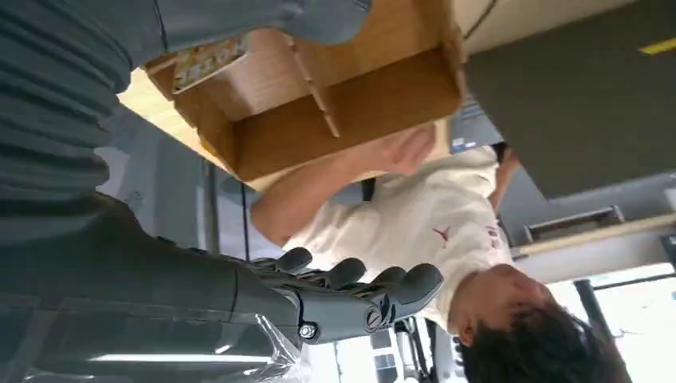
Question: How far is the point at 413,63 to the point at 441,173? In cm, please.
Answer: Around 59.5 centimeters, point to point.

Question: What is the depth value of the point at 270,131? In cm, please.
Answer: Roughly 29.6 centimeters from the viewpoint.

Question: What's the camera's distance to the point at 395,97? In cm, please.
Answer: 26.6 centimeters from the camera.

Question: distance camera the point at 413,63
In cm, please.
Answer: About 27.3 centimeters.

